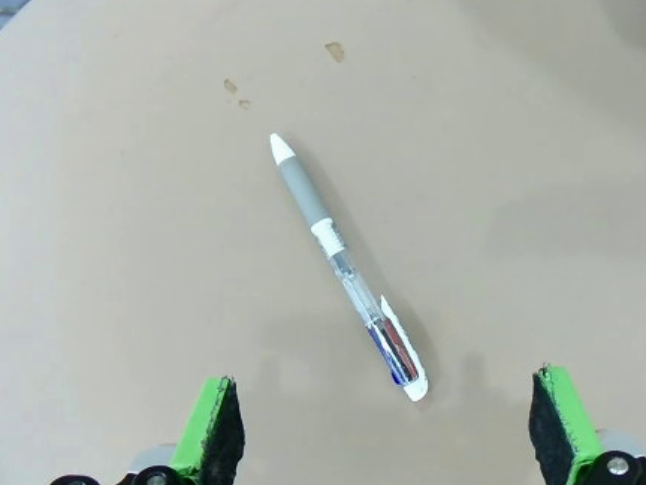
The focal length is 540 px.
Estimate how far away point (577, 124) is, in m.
0.24
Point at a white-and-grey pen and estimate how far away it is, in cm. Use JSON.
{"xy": [346, 280], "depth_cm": 24.1}
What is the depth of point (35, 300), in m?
0.27
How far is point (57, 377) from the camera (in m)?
0.27
